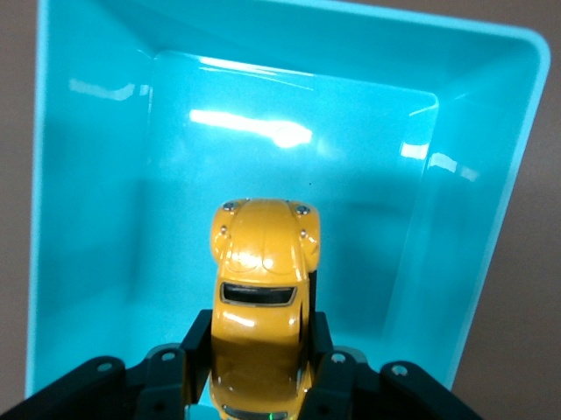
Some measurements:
Can you see whether pixel column 13, row 344 or pixel column 43, row 28 is farther from the camera?
pixel column 13, row 344
How far are pixel column 199, row 164 and pixel column 177, row 183 from each other in cm?
2.4
need distance pixel column 331, row 29 to pixel column 101, row 318
(Unit: cm)
25.0
Which is closer to where the photo was taken from, pixel column 470, row 361 or pixel column 331, row 29?
pixel column 331, row 29
